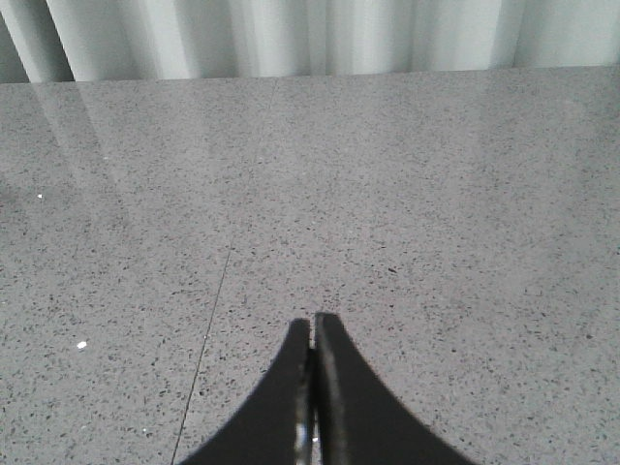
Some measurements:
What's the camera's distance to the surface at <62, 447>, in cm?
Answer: From the viewpoint of this photo, the surface at <62, 447> is 25.7 cm away.
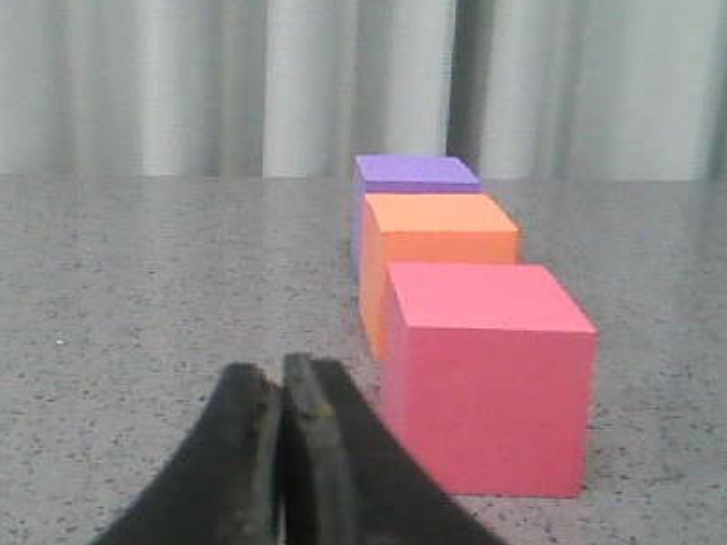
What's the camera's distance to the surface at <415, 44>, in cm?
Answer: From the viewpoint of this photo, the surface at <415, 44> is 70.2 cm away.
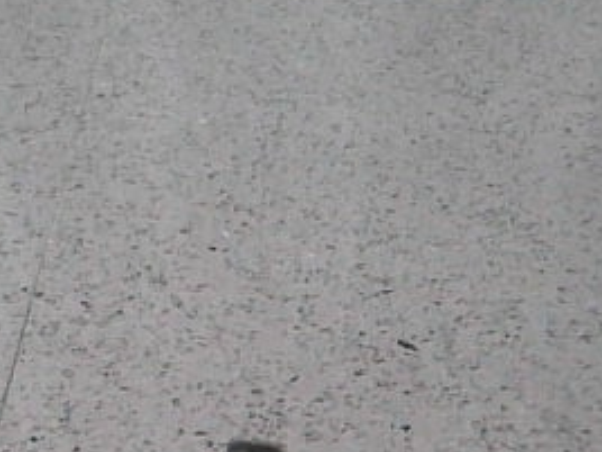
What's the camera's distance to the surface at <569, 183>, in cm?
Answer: From the viewpoint of this photo, the surface at <569, 183> is 41.5 cm away.
